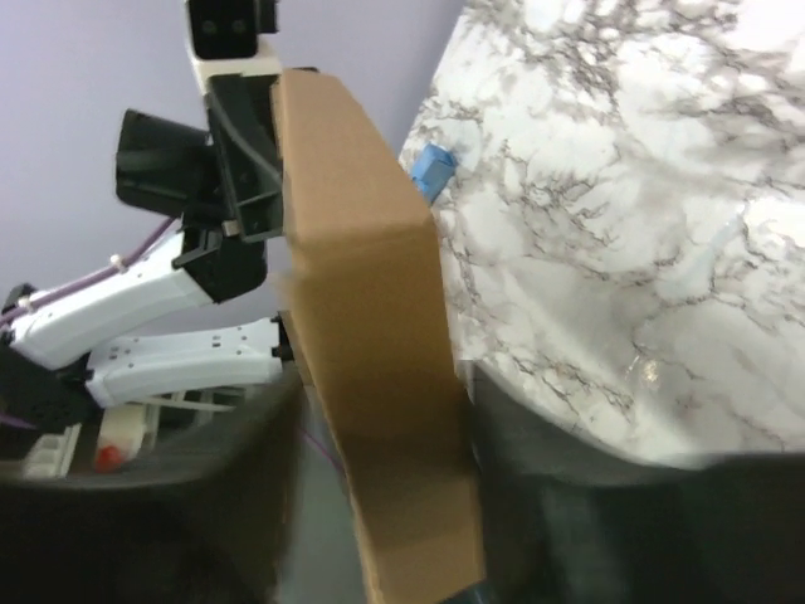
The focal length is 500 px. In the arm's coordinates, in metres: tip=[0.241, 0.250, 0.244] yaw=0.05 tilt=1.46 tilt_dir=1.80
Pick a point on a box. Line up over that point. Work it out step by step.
Box: at (361, 288)
Where the gripper would land: (762, 447)
Gap right in the image ≈ 0.048 m (as if seen from straight overhead; perspective puts the point's pixel left of the landing spot)
Gap up in the image ≈ -0.005 m (as if seen from straight overhead; perspective puts the point's pixel above the landing spot)
Image right, in the arm's axes = (cos(yaw), sin(yaw)) = (cos(0.05), sin(0.05)) = (0.999, 0.050)
Image up, in the arm's axes = (-sin(yaw), cos(yaw)) = (-0.050, 0.999)
Move = gap right * image right + gap up * image up = 0.048 * (0.999, 0.050) + (-0.005) * (-0.050, 0.999) = (0.048, -0.003) m
Target = tip + move = (0.241, 0.250) + (0.048, -0.003) = (0.289, 0.247) m
Distance to move = sqrt(0.048^2 + (-0.003)^2) = 0.048 m
Lined up before moving (within 0.02 m)? 0.048 >= 0.02, so no
